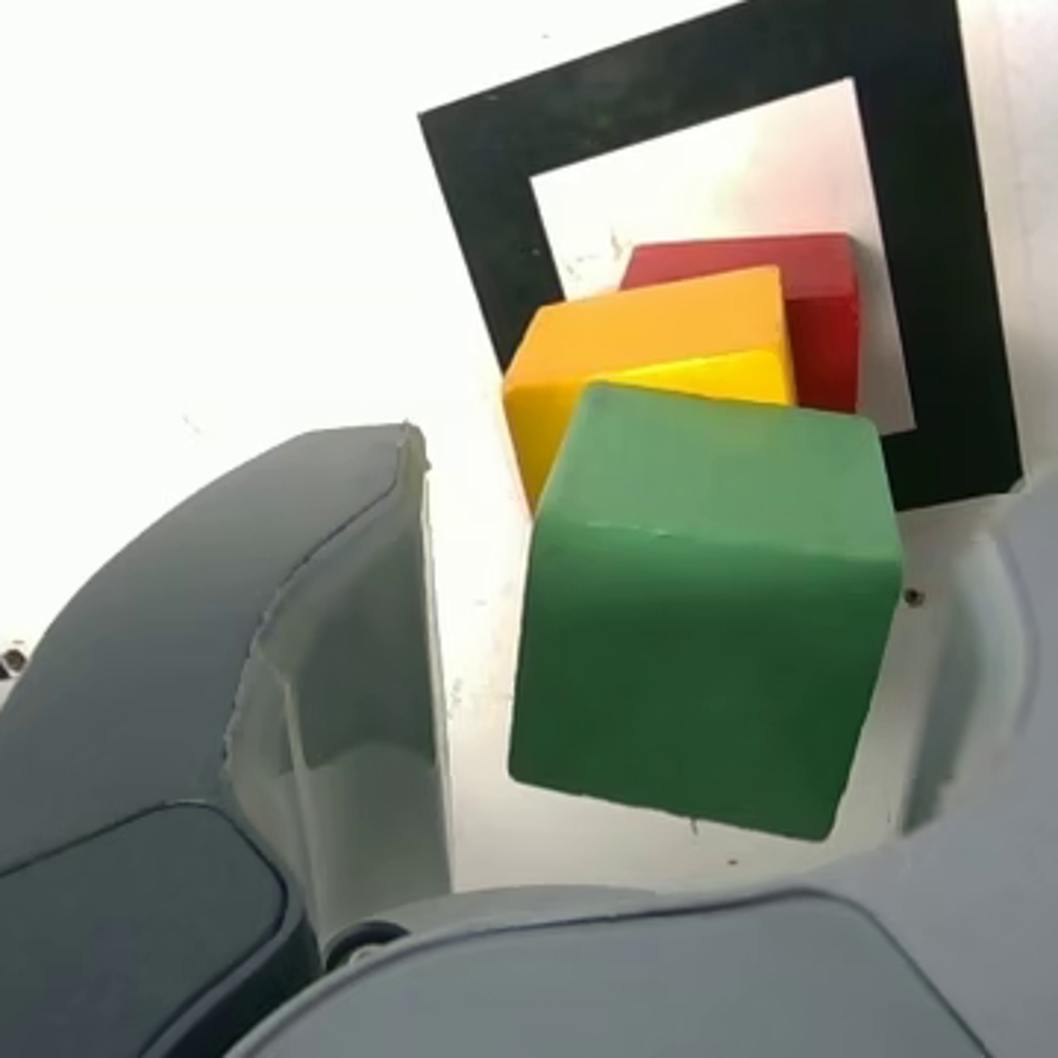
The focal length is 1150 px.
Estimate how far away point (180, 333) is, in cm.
26.4
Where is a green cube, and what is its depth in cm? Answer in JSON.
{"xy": [703, 618], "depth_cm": 12.6}
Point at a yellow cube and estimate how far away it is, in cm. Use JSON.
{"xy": [656, 333], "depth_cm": 16.9}
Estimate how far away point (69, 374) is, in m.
0.28
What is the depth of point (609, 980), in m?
0.06
